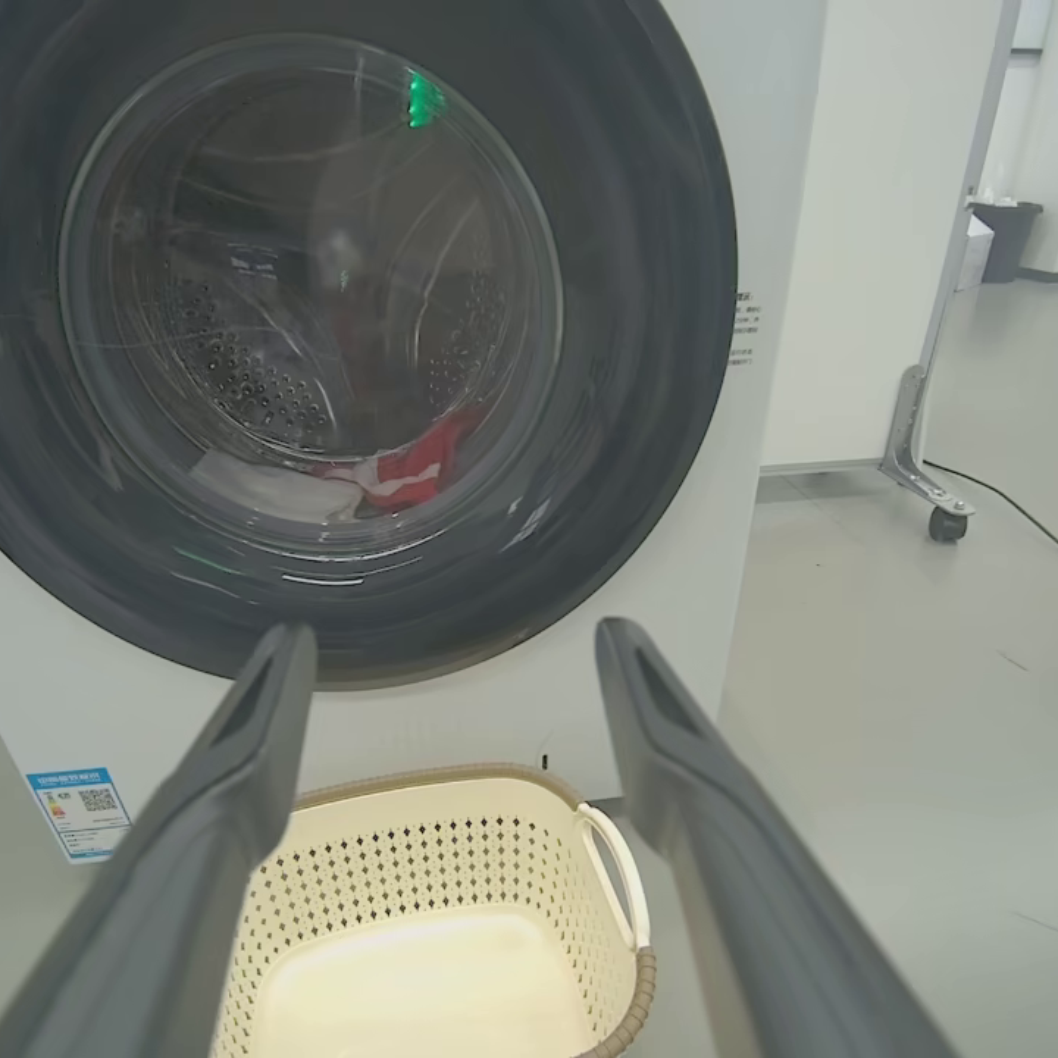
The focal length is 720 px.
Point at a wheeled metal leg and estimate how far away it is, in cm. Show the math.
Pixel: (902, 468)
Endpoints: (896, 402), (945, 542)
Apparent span = √((945 − 896)² + (542 − 402)²) = 148 px
Real span ≈ 23.2 cm
Distance = focal length × real span / apparent span = 720 × 23.2 / 148 = 112.9 cm
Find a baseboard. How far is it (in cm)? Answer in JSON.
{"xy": [1026, 274], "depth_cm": 264.6}
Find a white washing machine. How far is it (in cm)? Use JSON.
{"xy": [157, 409], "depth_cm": 46.3}
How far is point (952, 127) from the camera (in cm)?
86.1
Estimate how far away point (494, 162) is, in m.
0.384
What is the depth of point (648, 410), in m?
0.403
